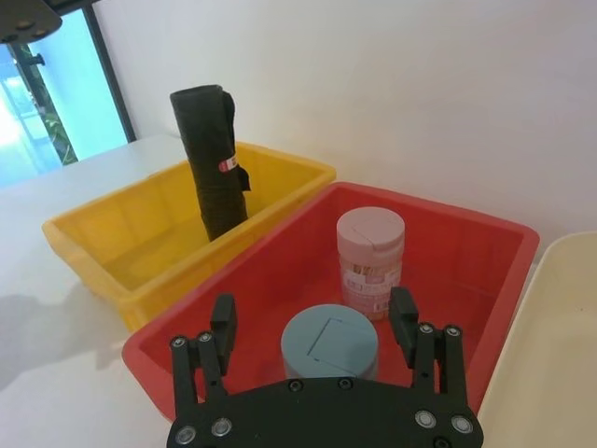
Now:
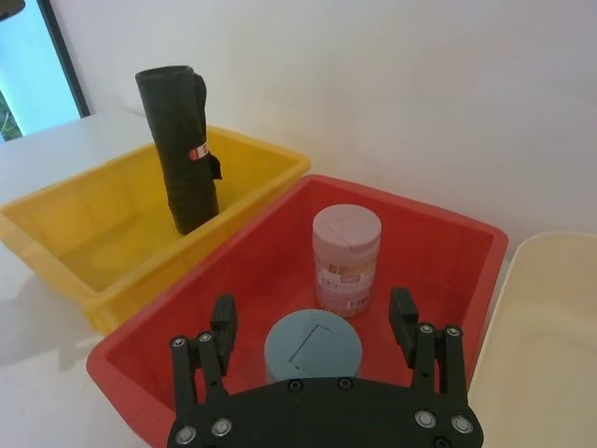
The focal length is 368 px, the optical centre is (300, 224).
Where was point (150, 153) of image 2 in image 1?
[185, 168]
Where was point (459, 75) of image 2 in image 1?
[481, 76]
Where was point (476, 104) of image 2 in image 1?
[501, 103]
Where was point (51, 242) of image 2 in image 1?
[96, 251]
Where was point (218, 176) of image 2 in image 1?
[247, 188]
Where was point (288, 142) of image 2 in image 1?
[316, 154]
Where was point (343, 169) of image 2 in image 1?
[371, 178]
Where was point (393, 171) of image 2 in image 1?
[420, 177]
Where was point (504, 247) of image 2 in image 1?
[534, 246]
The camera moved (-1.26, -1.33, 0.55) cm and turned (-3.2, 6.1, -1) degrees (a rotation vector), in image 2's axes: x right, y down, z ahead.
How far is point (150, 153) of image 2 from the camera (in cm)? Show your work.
Match in image 1: (185, 168)
Lens distortion: small
Corrected for the turn = (185, 168) rotated by (3.2, -6.1, 1) degrees = (140, 142)
Disparity in y = 142 - 153 = -11 px
Pixels from centre = 142 - 224 = -82 px
Depth = (focal length · move down - pixels from centre · move ahead) / disparity = (368 · (-1.33) - (-82) · 0.55) / (-11) = (-489.44 - (-45.1)) / (-11) = -444.34 / (-11) = 40.4 cm
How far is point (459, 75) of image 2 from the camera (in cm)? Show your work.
Match in image 1: (481, 76)
Lens distortion: small
Corrected for the turn = (481, 76) rotated by (3.2, -6.1, 1) degrees = (441, 62)
Disparity in x = 441 - 459 = -18 px
Pixels from centre = 441 - 300 = 141 px
Depth = (focal length · move right - pixels from centre · move ahead) / disparity = (368 · (-1.26) - 141 · 0.55) / (-18) = (-463.68 - 77.55) / (-18) = -541.23 / (-18) = 30.1 cm
